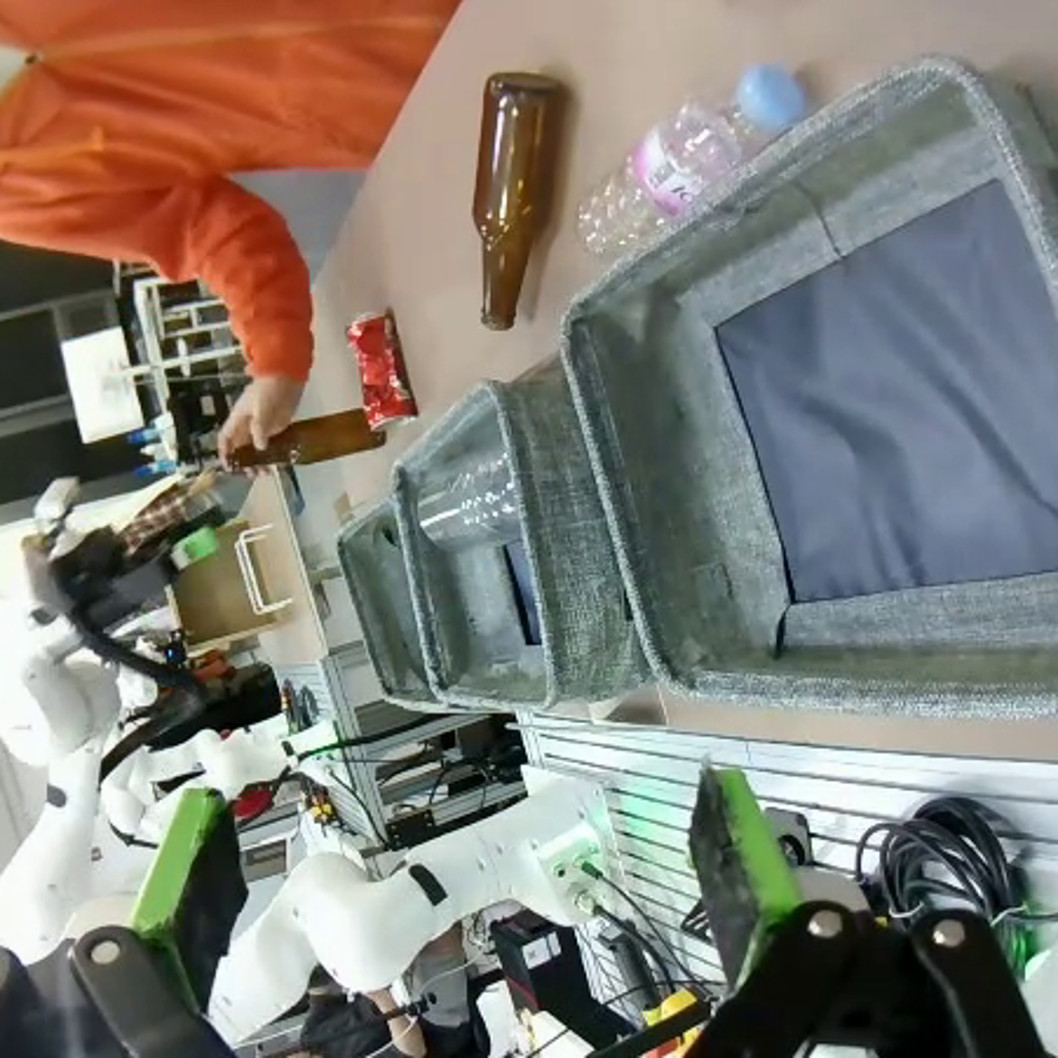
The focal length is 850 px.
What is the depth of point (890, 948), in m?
0.094
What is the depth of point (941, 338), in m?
0.313
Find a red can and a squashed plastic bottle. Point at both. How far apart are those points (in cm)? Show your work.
Red can: at (371, 334), depth ≈ 89.7 cm
Squashed plastic bottle: at (700, 144), depth ≈ 36.0 cm
Gap in the image plane ≈ 20.7 cm
Depth gap = 89.7 - 36.0 = 53.7 cm
Total distance = √(gap in the image plane² + depth gap²) = √(20.7² + 53.7²) = 57.6 cm
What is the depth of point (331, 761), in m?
2.424
